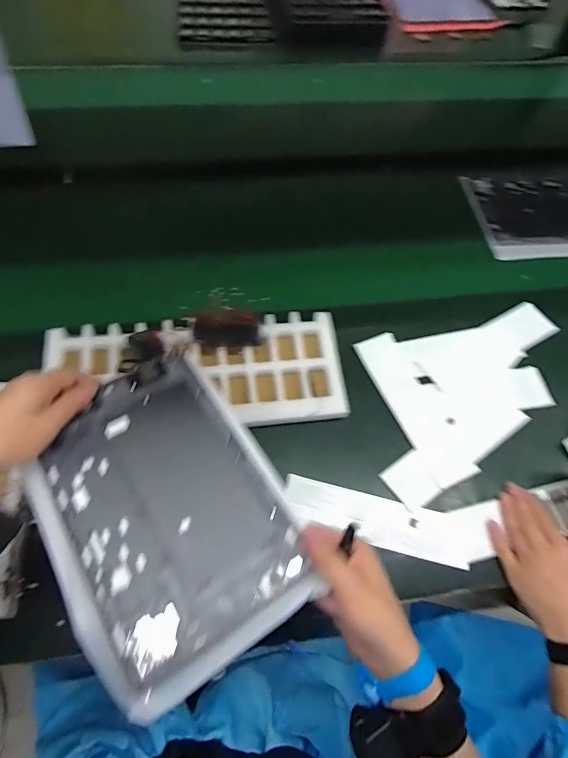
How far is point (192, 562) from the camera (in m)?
0.373
